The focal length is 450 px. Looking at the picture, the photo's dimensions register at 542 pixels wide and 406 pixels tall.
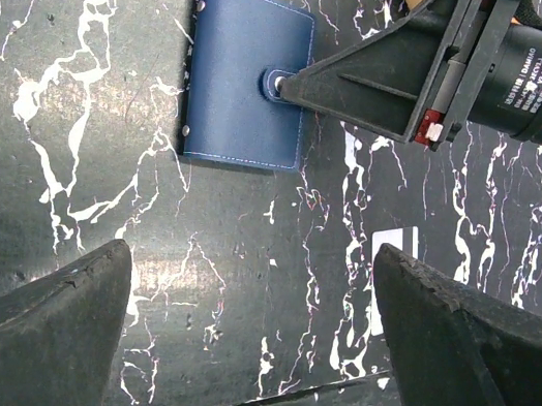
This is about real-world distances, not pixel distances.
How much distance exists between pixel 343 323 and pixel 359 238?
0.07 m

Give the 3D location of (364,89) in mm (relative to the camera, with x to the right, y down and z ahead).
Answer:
(51, -63, 247)

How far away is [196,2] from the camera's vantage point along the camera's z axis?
26.6cm

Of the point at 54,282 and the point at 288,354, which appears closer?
the point at 54,282

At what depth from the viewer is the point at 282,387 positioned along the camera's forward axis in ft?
1.06

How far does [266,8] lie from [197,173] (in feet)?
0.35

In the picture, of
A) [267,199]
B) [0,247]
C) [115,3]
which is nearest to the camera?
[0,247]

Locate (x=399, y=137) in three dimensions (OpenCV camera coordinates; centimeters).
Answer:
(6.8, -3.5, 23.9)

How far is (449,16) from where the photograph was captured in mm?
221

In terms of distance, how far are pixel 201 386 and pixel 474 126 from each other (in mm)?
330

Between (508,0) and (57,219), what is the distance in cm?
24.8

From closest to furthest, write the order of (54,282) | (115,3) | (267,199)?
(54,282)
(115,3)
(267,199)

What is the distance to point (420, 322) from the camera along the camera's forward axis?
0.353 feet

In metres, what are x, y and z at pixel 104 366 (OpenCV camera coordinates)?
(-0.046, 0.045, 0.123)

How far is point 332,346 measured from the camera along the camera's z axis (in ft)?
1.14

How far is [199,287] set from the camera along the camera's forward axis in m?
0.28

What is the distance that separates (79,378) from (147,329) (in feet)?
0.55

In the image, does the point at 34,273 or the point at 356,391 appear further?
the point at 356,391

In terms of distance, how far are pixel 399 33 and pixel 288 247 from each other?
0.16 m

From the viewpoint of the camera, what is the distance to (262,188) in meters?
0.30

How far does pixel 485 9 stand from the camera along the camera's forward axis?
21.7 cm

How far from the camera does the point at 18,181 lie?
22.2 cm

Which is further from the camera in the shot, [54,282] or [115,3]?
[115,3]
